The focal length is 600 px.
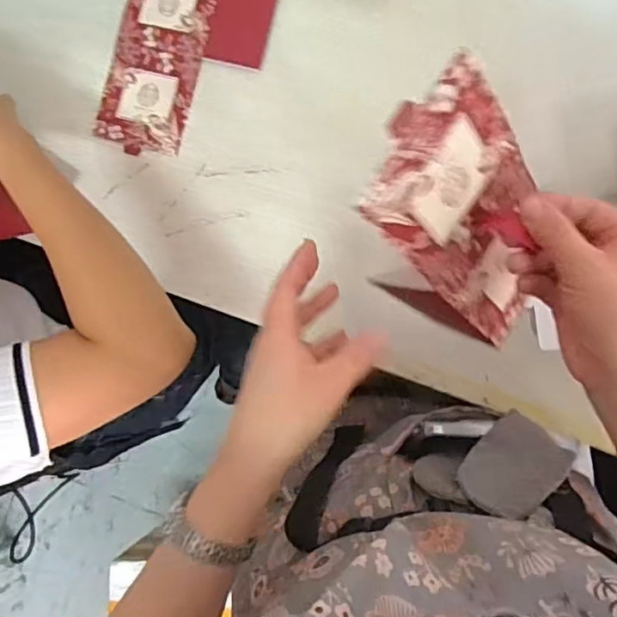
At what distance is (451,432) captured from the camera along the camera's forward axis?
50.7cm

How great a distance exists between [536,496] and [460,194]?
0.785 feet

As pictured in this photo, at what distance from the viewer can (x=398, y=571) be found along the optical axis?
0.28 metres

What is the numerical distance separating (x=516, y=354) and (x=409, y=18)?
35.8cm

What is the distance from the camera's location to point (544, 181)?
1.938 feet

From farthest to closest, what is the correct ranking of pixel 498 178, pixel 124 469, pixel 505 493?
pixel 124 469 → pixel 505 493 → pixel 498 178

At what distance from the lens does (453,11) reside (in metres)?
0.61

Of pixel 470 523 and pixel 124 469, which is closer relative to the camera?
pixel 470 523

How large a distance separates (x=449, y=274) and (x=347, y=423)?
0.36 metres

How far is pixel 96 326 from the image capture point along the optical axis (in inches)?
18.07

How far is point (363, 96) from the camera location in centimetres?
63.3

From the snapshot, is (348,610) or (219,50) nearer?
(348,610)

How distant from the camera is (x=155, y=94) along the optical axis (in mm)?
665

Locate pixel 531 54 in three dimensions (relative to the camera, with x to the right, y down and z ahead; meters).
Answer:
(0.219, -0.248, 0.588)

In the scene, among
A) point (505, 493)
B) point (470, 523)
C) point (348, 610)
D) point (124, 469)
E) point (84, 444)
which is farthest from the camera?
point (124, 469)

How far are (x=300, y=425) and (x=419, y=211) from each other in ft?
0.46

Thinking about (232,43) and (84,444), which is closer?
(232,43)

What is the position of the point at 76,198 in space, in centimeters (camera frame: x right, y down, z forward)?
(-18.2, -8.7, 48.7)

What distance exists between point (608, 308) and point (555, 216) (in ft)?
0.20

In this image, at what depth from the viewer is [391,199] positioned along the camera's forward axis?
0.31 metres

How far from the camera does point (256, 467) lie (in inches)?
13.20

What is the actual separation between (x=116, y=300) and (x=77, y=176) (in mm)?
272

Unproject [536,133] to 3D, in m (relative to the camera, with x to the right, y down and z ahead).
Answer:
(0.224, -0.171, 0.586)
